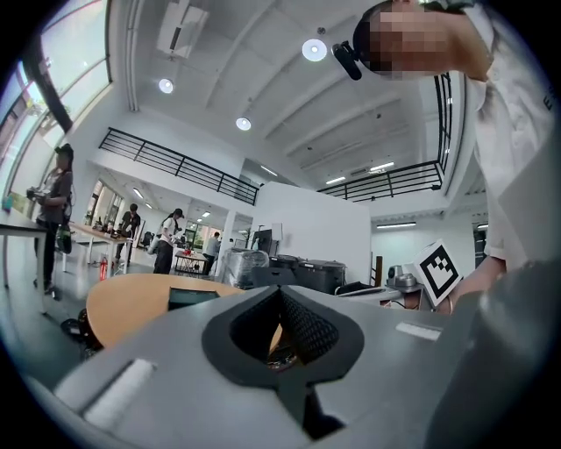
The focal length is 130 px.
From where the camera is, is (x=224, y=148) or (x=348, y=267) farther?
(x=224, y=148)

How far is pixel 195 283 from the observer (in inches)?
33.88

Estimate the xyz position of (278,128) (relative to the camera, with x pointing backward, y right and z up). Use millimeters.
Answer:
(-5106, -108, 4130)

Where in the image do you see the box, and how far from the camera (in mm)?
(194, 295), 518 mm

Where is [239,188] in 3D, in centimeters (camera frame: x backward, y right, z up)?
(-503.7, -162.7, 136.1)

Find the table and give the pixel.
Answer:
[132,303]

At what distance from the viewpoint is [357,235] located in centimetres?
205.0

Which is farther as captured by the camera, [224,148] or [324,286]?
[224,148]

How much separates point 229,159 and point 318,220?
4.280 meters

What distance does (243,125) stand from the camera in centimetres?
382.0

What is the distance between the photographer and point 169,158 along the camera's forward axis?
3.276m

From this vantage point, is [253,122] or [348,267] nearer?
[348,267]

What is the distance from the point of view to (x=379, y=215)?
3297 millimetres

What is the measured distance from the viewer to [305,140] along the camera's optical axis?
5.290 metres

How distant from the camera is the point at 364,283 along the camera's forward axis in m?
1.717

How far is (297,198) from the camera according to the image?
340.6cm

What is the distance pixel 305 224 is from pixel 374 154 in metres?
5.502

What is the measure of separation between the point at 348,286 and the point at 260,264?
1134 millimetres

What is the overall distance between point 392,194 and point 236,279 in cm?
413.7
